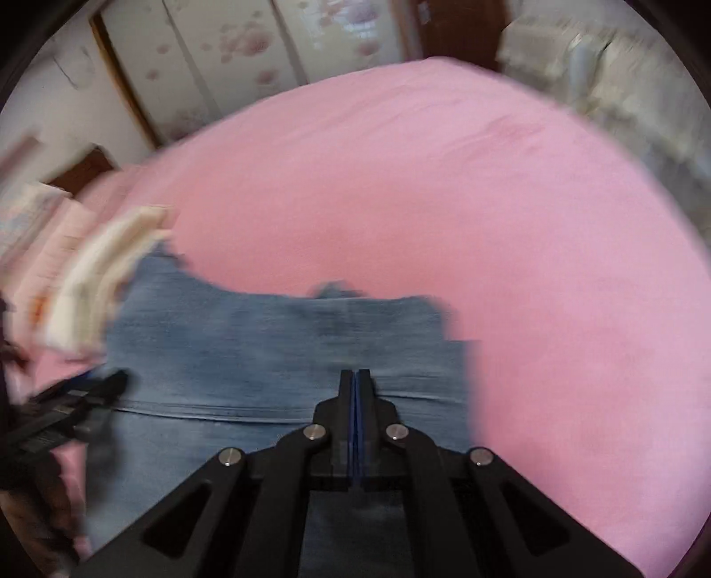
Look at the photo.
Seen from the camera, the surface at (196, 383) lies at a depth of 5.3 inches.
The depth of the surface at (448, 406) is 4.5 inches.
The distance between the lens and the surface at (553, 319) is 5.3 inches.
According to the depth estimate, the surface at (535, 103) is 12.6 inches from the camera.
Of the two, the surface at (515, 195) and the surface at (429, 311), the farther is the surface at (515, 195).
